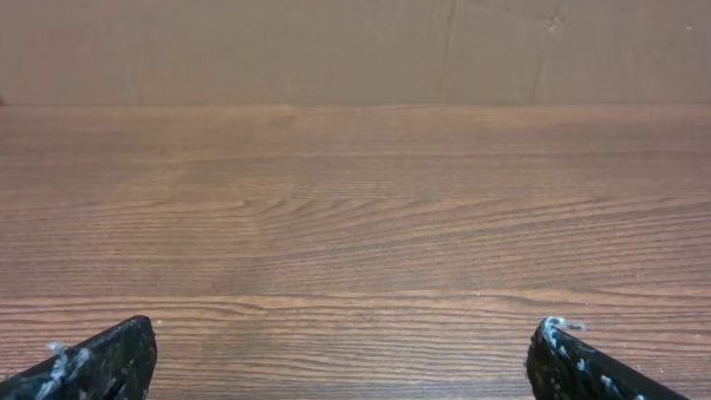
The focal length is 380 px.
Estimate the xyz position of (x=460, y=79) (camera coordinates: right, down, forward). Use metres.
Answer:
(0.157, -0.181, 0.582)

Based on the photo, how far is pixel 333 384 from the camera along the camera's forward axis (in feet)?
0.750

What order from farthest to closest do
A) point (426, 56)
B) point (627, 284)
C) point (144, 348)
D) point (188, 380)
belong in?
point (426, 56), point (627, 284), point (188, 380), point (144, 348)

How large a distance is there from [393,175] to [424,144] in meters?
0.086

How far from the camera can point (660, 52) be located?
0.573m

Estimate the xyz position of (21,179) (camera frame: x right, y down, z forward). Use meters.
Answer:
(-0.362, -0.022, 0.405)

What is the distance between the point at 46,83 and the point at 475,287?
0.656 metres

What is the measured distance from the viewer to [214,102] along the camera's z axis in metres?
0.585

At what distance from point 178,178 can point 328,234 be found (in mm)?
190

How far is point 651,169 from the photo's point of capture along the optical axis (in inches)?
17.49

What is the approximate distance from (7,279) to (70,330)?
8.9 centimetres

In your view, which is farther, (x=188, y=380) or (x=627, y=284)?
(x=627, y=284)

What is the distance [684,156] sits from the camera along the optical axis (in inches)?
18.59

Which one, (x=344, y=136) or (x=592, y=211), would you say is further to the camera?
(x=344, y=136)

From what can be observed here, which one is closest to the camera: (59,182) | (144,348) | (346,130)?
(144,348)

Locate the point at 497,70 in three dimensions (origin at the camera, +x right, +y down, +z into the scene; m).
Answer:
(0.212, -0.194, 0.577)

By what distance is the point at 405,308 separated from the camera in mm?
276

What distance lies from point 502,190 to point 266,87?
371 mm

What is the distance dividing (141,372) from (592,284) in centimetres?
31.6

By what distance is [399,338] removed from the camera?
0.256 m

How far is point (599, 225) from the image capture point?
35.8 cm

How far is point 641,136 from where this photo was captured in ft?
1.695

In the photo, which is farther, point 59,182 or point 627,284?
point 59,182
